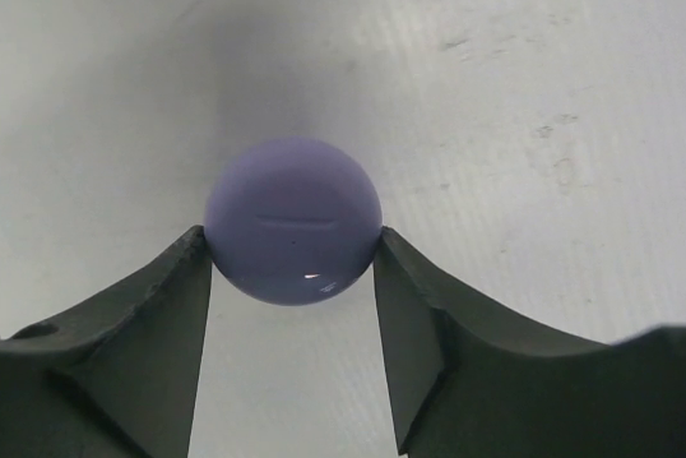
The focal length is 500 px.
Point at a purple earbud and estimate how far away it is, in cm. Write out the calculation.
Position in the image: (292, 223)
Endpoints: (233, 282), (354, 161)
Apparent size = sqrt((354 - 233)^2 + (282 - 161)^2) = 171 px
True size: about 4.7 cm
Distance from the camera = focal length * true size / apparent size = 500 * 4.7 / 171 = 13.7 cm
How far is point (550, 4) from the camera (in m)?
0.168
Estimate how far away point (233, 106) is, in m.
0.178
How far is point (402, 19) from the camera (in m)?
0.169
